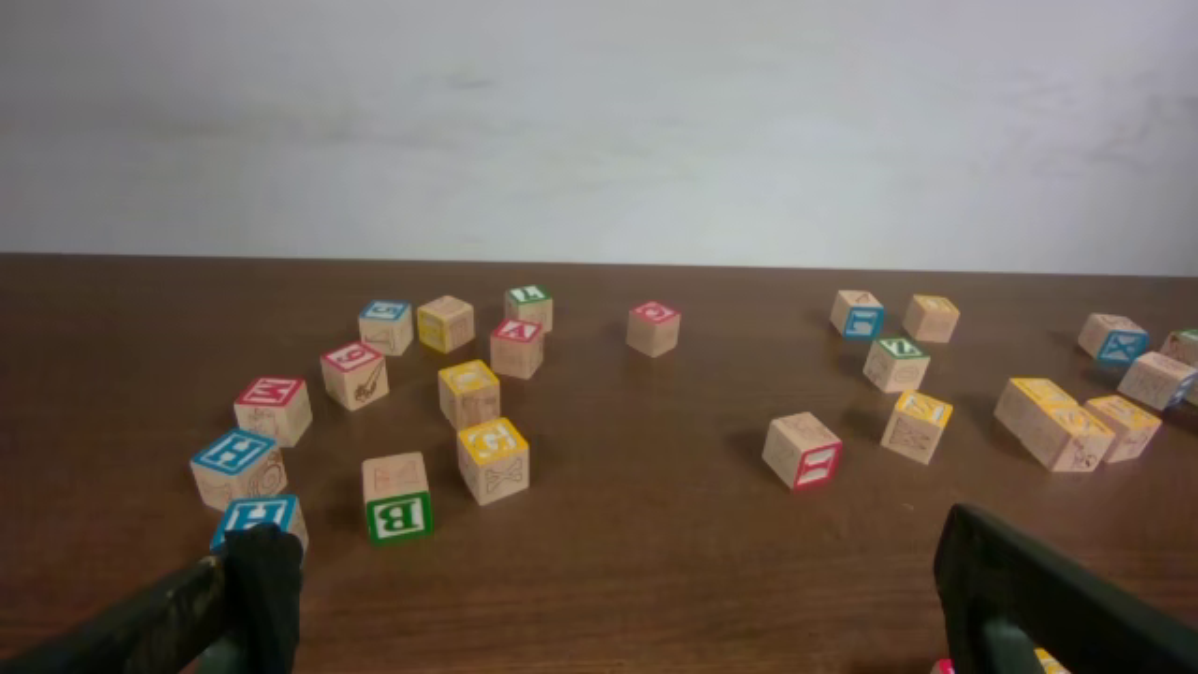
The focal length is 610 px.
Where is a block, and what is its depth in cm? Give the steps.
Pixel: (493, 446)
Edges: (481, 423), (508, 495)
Size in the image = sqrt((508 - 481)^2 + (495 - 423)^2) = 77 px
True size: about 4.2 cm
Depth = focal length * true size / size in the image = 610 * 4.2 / 77 = 33.3 cm
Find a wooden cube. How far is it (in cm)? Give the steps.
Pixel: (800, 455)
Edges: (769, 424), (830, 477)
Size in the image = sqrt((830 - 769)^2 + (477 - 424)^2) = 81 px
True size: about 4.8 cm
Depth = focal length * true size / size in the image = 610 * 4.8 / 81 = 36.1 cm
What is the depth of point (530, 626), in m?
0.271
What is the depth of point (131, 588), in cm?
27.3
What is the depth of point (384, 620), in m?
0.269
